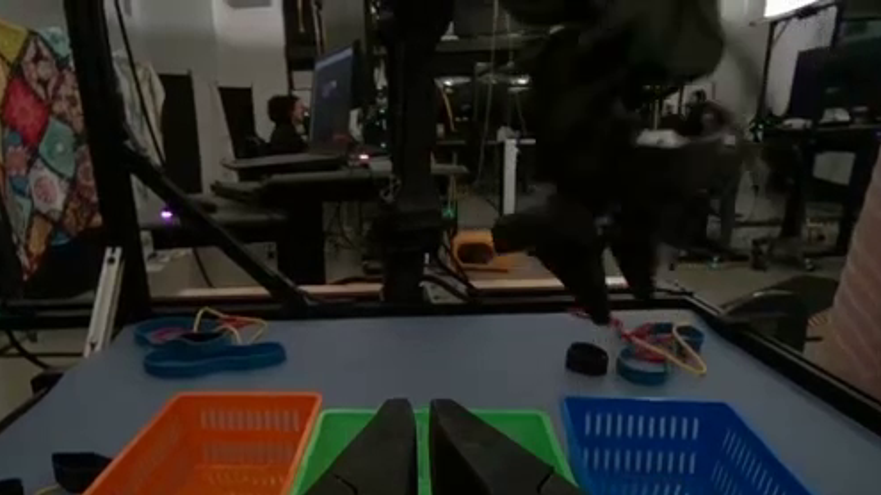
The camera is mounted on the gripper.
Q: Figure out the distance from the fingertips to the orange basket seen at (193, 486). Give it in cm. Just the number.
A: 34.5
Q: I want to touch the green basket seen at (525, 426). How should I move, in my own frame, in cm? Just the number. Count left and up and forward as positive.
A: (-9.3, -14.3, 24.3)
Q: Left or right of the claw is the blue basket seen at (671, 460)?
A: right
Q: distance camera the blue basket seen at (671, 460)
Give it in cm. Just the number.
A: 40.0
